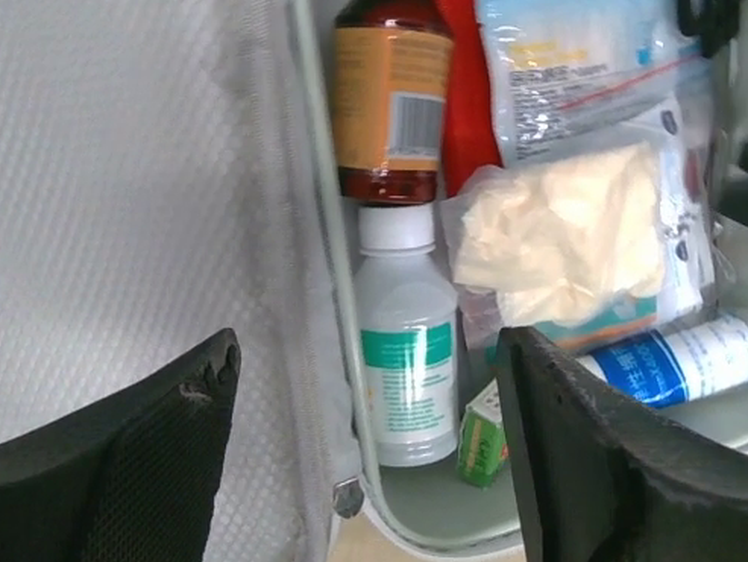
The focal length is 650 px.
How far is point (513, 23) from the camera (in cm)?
24.1
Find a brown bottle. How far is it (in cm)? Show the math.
Position in the image: (393, 43)
Endpoints: (336, 58), (448, 62)
Size in the image = √((448 - 336)² + (62 - 58)²) = 112 px
Actual size ≈ 4.0 cm
Depth = focal length · actual size / size in the image = 650 · 4.0 / 112 = 23.2 cm
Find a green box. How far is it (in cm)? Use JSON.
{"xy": [483, 444], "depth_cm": 24.7}
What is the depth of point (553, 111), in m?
0.254
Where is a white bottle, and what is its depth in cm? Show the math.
Position in the image: (407, 299)
Endpoints: (397, 206), (423, 463)
Size in the image = √((423 - 397)² + (463 - 206)²) = 258 px
Actual size ≈ 9.8 cm
Depth = focal length · actual size / size in the image = 650 · 9.8 / 258 = 24.7 cm
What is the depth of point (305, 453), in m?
0.192
